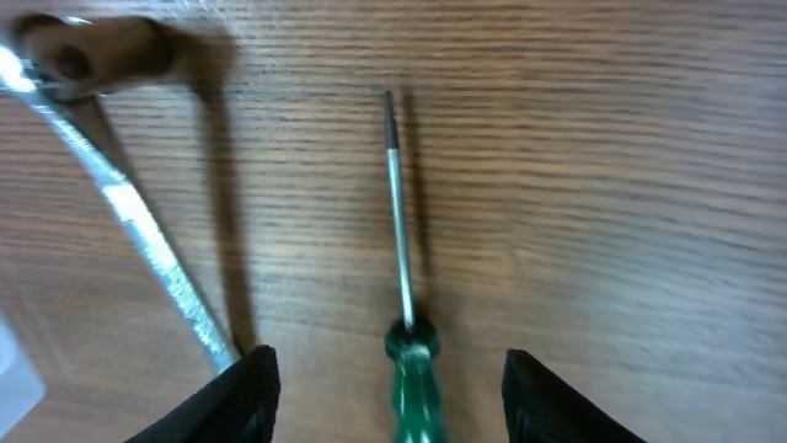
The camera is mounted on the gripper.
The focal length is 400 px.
### Point to the green handle, then give the depth in centimeters.
(x=412, y=382), 11.7 cm

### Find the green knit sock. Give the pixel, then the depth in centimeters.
No green knit sock in view, so I can't say.

